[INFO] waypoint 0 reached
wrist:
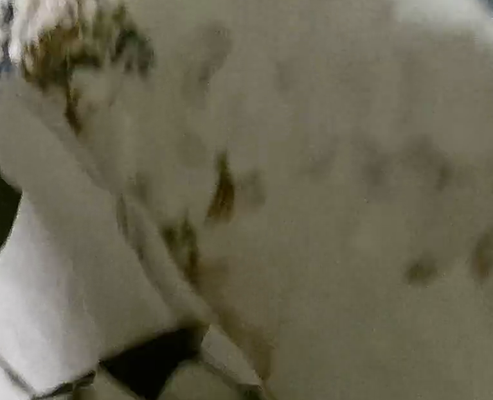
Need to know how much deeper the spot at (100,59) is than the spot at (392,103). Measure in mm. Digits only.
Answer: 74
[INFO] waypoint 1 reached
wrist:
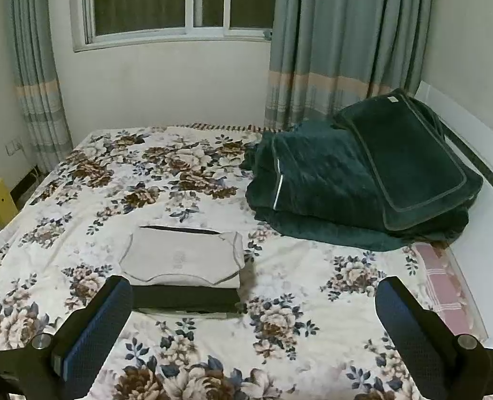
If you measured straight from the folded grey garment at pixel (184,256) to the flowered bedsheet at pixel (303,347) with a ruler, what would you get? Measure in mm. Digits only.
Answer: 407
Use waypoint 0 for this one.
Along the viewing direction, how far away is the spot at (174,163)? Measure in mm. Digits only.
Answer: 206
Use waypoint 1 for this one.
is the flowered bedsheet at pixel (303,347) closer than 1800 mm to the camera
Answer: Yes
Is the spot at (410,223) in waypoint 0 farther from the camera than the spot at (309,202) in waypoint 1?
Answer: No
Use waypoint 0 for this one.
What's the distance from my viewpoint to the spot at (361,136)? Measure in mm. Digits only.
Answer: 165
